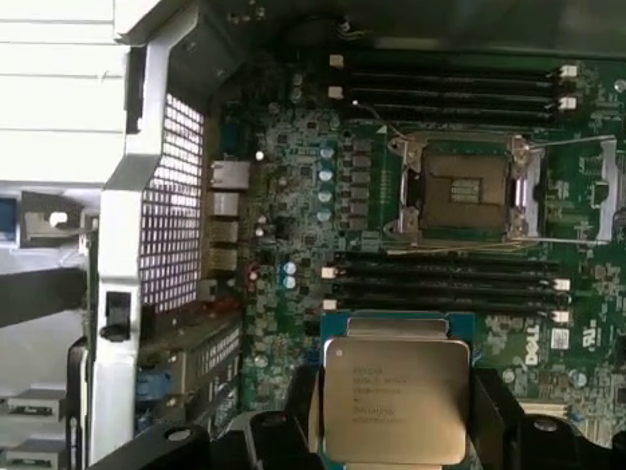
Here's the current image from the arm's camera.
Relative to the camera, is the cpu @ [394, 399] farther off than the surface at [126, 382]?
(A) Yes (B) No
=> B
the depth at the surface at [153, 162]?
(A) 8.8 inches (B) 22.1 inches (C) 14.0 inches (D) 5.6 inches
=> A
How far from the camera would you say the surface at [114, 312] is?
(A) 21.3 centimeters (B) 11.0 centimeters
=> A
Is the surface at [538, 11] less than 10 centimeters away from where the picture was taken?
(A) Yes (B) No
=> B
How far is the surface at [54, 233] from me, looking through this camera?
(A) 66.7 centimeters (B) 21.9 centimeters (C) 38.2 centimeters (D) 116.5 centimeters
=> C
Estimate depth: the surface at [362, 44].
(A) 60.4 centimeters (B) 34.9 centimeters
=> B
